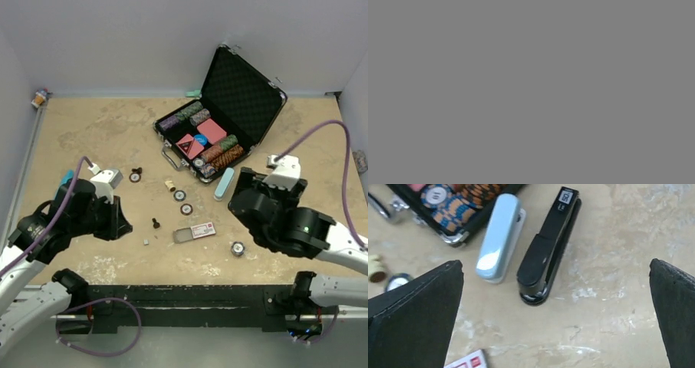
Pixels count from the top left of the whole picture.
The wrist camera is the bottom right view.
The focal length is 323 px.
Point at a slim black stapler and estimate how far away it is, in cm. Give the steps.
Pixel: (549, 245)
Opposite edges: (526, 303), (567, 187)
Size in the image = √((567 − 526)² + (303 − 187)²) = 123 px
Real size ≈ 15.0 cm
Distance = focal length × real size / size in the image = 323 × 15.0 / 123 = 39.4 cm
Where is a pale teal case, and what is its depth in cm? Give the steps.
Pixel: (501, 236)
Opposite edges: (486, 281), (514, 196)
Size in the image = √((514 − 486)² + (281 − 196)²) = 89 px
Real size ≈ 10.5 cm
Distance = focal length × real size / size in the image = 323 × 10.5 / 89 = 38.1 cm
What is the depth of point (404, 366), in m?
0.093
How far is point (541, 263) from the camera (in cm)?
34.8
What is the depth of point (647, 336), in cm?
36.6
